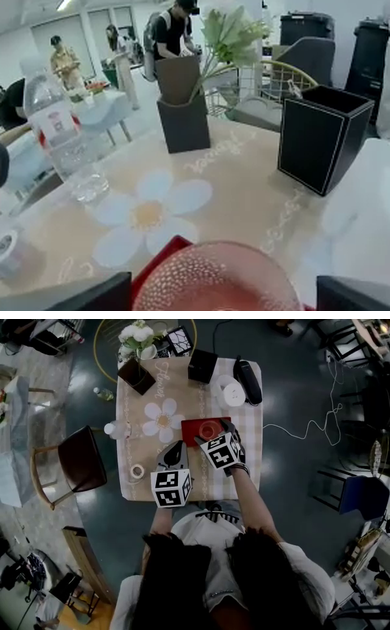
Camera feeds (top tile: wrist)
Q: How far is it from pixel column 352, row 48 over to pixel column 143, row 120?
(a) 111.0 inches (b) 206.4 inches (c) 59.7 inches
A: a
Q: How far is it from pixel column 348, row 226 over to pixel column 114, row 236?
(a) 6.2 inches (b) 10.4 inches
A: b
Q: How far is it from pixel column 357, row 202 over to pixel column 82, row 220?
(a) 6.8 inches (b) 13.3 inches
A: b
